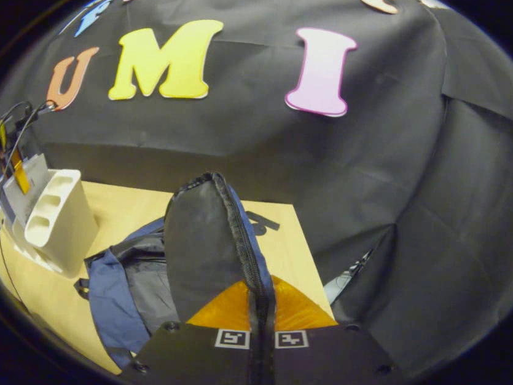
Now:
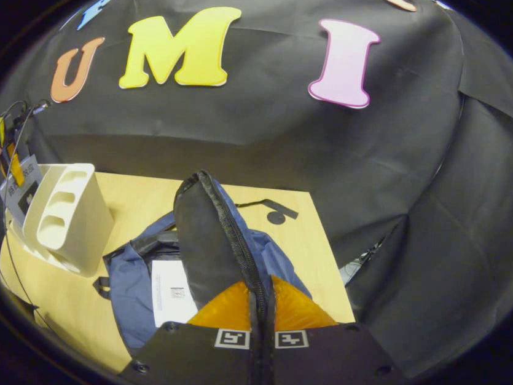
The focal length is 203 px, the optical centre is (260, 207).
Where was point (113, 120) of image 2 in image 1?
[102, 130]
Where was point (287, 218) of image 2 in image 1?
[269, 230]
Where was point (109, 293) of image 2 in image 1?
[88, 293]
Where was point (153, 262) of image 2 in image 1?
[131, 267]
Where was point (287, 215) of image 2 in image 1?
[268, 227]
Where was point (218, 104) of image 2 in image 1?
[199, 116]
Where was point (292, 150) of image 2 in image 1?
[272, 161]
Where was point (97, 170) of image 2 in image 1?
[83, 178]
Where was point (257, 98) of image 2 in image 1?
[237, 110]
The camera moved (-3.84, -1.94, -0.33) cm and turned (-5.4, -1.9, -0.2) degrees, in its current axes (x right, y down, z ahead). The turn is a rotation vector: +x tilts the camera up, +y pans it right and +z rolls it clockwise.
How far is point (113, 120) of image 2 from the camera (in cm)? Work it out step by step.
In image 1: (102, 130)
Lens distortion: too large to triangulate
Depth ≈ 50.1 cm
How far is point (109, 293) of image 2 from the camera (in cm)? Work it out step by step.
In image 1: (88, 293)
Lens distortion: too large to triangulate
Depth ≈ 29.2 cm
